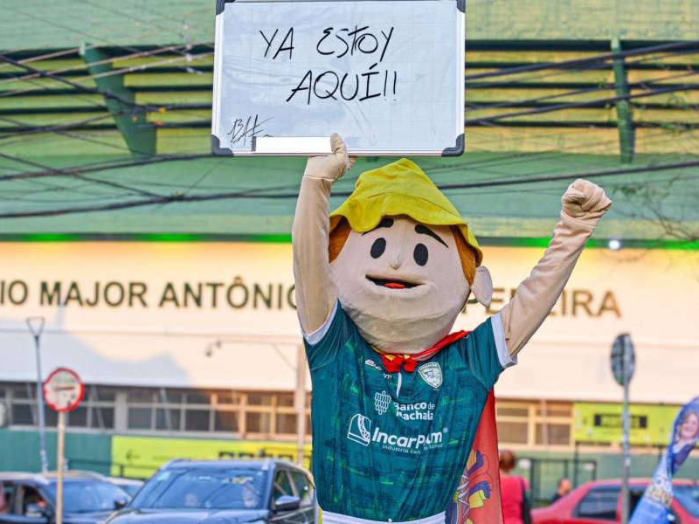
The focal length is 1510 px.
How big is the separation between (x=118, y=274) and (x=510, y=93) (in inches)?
362

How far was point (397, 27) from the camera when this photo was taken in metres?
5.80

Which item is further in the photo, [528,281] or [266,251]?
[266,251]

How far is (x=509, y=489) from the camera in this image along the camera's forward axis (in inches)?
516

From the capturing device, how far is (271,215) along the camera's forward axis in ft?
91.4

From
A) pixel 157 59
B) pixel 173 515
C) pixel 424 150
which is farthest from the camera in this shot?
pixel 157 59

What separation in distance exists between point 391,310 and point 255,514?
6796mm

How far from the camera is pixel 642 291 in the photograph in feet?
95.0

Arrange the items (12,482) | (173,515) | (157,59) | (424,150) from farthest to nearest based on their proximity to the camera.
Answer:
(157,59), (12,482), (173,515), (424,150)

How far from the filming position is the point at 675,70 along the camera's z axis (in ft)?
82.9

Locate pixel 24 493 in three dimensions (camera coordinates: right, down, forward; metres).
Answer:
(-3.94, 2.81, 18.20)

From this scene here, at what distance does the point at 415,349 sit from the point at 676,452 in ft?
28.9

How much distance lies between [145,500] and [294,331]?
17.0 metres

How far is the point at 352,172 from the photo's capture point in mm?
24342

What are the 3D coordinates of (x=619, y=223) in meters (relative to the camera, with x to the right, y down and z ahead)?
(4.73, -0.68, 26.60)

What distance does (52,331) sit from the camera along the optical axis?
3059 cm

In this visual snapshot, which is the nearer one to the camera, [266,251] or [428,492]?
[428,492]

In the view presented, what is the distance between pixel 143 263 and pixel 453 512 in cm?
2484

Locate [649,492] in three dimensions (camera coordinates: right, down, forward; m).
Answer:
(2.85, 2.20, 14.46)

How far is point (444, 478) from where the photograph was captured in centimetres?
576

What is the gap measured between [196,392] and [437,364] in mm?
24678

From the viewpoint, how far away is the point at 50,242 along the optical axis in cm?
3064

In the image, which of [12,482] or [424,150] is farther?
[12,482]
